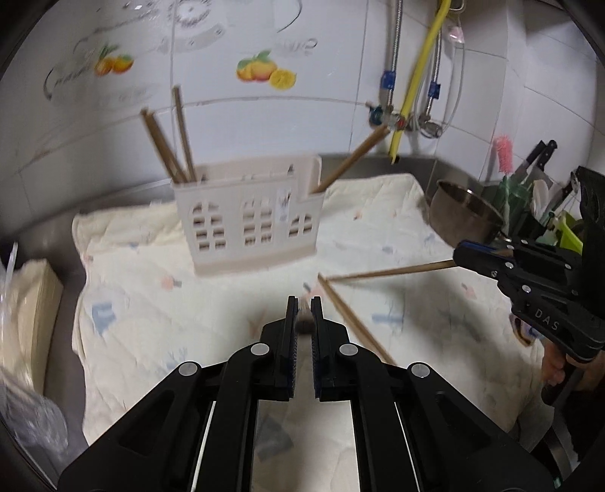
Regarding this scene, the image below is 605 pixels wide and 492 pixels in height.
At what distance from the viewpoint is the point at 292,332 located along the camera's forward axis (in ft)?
0.302

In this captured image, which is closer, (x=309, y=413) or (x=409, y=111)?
(x=309, y=413)

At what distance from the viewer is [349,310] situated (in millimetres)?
285

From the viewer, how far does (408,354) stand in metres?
0.239

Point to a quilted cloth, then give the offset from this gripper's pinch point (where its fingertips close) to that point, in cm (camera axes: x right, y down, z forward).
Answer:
[159,280], offset (-21.1, 1.7, 15.8)

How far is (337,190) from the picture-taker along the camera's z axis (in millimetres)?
455

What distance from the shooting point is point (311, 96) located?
34.7 cm

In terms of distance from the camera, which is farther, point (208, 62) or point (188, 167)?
point (208, 62)

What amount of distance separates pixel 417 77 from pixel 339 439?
605mm

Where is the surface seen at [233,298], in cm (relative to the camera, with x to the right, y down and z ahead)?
(-9.2, 7.1, 28.9)

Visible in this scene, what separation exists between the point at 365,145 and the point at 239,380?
271mm

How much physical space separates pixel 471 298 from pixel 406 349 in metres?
0.171

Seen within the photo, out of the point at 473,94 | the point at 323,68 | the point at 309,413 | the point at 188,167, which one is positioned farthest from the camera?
the point at 473,94

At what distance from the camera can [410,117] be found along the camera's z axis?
44.6cm

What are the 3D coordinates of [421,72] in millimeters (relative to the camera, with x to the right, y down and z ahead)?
(242, -357, 339)

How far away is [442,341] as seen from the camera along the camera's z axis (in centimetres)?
25.1

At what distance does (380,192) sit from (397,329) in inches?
12.91

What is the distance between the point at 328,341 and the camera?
8.3cm
